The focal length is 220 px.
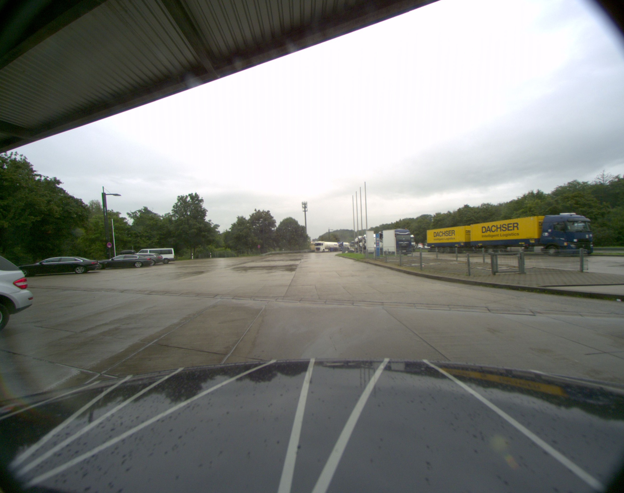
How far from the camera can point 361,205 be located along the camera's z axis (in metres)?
31.4

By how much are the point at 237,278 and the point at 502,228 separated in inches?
1151

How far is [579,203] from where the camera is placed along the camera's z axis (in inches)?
1322

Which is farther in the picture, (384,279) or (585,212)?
(585,212)

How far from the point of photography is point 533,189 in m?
39.5

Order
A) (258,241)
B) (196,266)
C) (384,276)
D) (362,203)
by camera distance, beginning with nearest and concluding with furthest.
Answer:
(384,276) < (196,266) < (362,203) < (258,241)

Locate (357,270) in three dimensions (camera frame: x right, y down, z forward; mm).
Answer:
(2969, 1437, 14656)

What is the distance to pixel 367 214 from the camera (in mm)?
29069

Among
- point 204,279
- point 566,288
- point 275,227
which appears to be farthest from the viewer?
point 275,227

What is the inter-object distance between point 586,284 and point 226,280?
46.9 ft

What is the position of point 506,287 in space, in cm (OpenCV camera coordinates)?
(638, 126, 722)

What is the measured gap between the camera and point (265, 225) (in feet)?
194

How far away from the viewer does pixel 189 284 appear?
34.8ft

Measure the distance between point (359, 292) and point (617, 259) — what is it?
2272 cm

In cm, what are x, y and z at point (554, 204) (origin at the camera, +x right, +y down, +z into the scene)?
(3811, -696, 3463)

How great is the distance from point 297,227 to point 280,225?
606 cm

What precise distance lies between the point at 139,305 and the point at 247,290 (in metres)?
3.34

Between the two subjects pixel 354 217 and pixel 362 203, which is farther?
pixel 354 217

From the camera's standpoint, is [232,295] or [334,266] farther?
[334,266]

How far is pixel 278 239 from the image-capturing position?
60.3 meters

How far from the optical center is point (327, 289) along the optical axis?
336 inches

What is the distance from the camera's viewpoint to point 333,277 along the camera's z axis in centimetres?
1177

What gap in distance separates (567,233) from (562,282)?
1848 centimetres
